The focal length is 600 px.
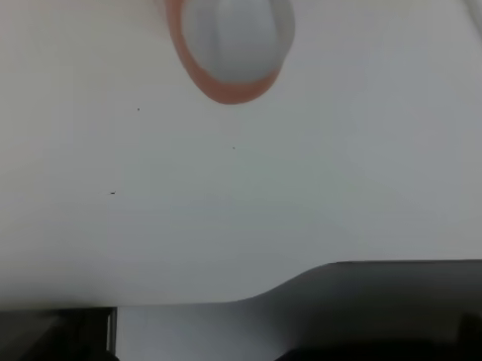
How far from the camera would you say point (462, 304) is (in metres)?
0.347

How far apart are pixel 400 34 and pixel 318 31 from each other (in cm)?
3.9

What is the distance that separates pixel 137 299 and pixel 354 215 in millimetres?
119

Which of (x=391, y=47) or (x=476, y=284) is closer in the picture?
(x=391, y=47)

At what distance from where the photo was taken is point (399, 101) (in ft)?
0.941

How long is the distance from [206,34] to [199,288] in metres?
0.185

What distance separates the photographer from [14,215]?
0.272m

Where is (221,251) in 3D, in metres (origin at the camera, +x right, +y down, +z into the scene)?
(-0.009, 0.036, 0.302)

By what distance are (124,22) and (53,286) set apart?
0.130m

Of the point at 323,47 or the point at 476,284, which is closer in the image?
the point at 323,47

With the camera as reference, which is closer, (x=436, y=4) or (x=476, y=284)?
(x=436, y=4)

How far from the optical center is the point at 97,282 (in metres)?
0.294

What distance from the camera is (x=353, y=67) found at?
276 mm

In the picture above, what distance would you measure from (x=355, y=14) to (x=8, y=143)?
16.0cm

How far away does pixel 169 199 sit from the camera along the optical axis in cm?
28.4

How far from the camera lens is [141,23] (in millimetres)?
249

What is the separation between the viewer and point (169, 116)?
0.268 meters

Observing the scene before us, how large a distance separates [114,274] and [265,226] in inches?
3.07

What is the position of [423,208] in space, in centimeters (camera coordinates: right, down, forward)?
(9.6, 1.5, 31.6)

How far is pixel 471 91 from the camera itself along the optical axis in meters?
0.291

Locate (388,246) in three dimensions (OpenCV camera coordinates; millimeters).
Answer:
(79, 36, 322)
